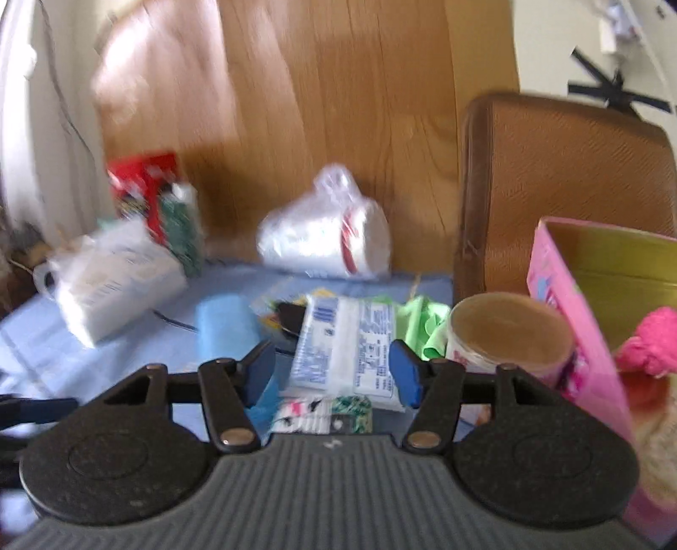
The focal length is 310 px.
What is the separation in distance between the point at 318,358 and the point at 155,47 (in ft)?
1.945

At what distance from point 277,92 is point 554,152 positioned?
38.2 centimetres

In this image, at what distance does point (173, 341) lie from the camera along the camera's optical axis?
0.280 meters

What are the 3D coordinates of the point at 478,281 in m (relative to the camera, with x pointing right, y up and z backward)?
(0.177, -0.013, -0.343)

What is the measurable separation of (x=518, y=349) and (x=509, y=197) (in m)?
0.242

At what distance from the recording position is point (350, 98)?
37.9 cm

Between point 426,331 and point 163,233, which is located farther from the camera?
point 163,233

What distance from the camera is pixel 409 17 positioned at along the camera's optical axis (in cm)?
29.8

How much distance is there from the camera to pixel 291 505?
0.129ft

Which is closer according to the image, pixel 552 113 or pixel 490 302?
pixel 490 302

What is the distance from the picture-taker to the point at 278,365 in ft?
0.798

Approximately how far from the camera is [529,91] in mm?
296

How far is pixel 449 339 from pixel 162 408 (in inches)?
6.25

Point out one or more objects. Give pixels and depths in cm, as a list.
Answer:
- white wipes packet (345, 343): 22.0 cm
- pink gold-lined tin (592, 321): 12.6 cm

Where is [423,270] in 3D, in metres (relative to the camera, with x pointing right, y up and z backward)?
(0.129, 0.001, -0.416)

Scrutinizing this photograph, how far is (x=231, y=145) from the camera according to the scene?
463 mm

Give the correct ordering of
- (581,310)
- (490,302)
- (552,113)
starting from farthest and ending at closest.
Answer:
(552,113) → (490,302) → (581,310)

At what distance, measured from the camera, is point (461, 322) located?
18.3 cm
